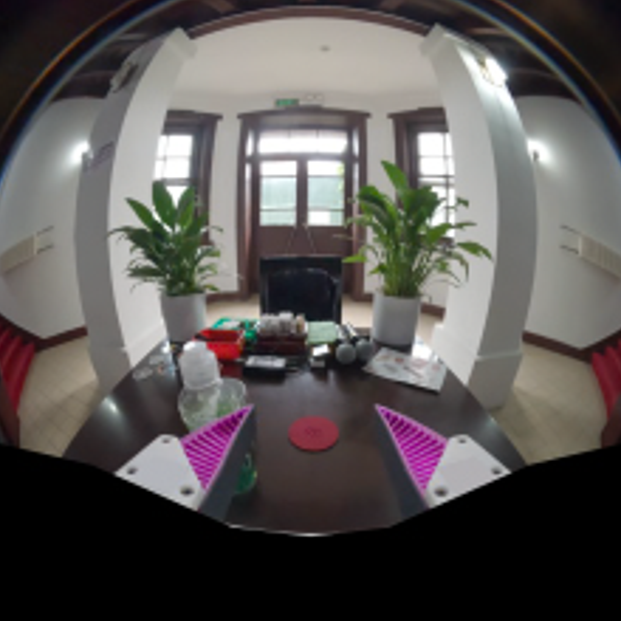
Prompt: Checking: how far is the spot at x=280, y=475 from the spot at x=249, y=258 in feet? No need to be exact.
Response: 12 ft

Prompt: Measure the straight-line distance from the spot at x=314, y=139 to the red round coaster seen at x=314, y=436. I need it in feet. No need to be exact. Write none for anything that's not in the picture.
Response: 13 ft

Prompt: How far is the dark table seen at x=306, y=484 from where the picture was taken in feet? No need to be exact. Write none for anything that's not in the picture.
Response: 1 ft

